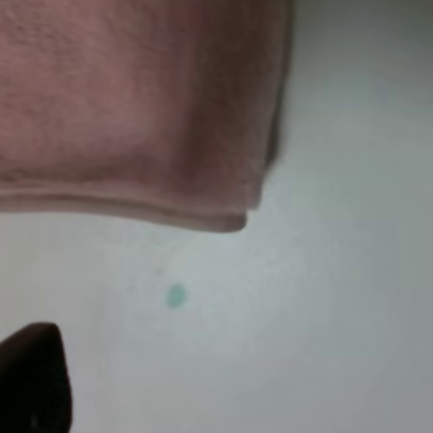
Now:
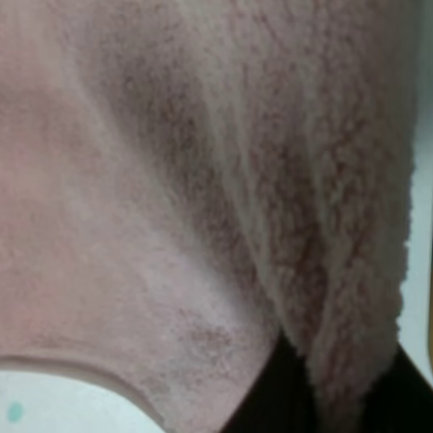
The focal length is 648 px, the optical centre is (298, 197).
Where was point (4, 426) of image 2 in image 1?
[150, 332]
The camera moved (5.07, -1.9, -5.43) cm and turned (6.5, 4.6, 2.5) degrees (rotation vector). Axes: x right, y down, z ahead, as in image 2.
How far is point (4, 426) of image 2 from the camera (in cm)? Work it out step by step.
Match in image 1: (150, 332)
Lens distortion: too large to triangulate
Estimated depth ≈ 24.6 cm
